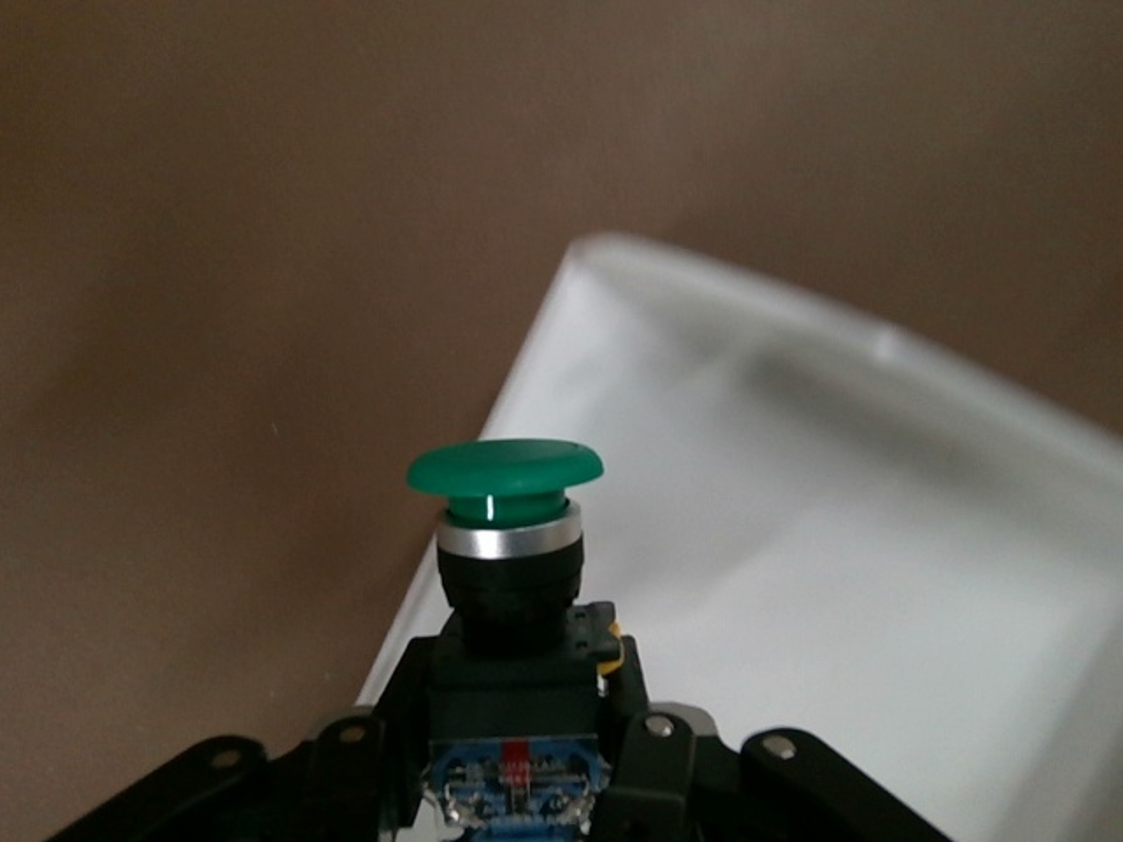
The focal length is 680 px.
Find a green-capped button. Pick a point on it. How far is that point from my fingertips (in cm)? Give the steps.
Where the fingertips would meet: at (520, 670), depth ≈ 16.4 cm
Green-capped button: at (500, 483), depth ≈ 12.6 cm
Forward = object depth - fingertip depth = 12.6 - 16.4 = -3.8 cm
Right of the fingertips ≈ -0.1 cm
Down from the fingertips ≈ -4.9 cm
Distance = √(forward² + right² + down²) = √((-3.8)² + (-0.1)² + (-4.9)²) = 6.2 cm
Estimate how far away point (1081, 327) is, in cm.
29.5
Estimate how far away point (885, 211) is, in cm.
28.5
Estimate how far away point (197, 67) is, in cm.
26.4
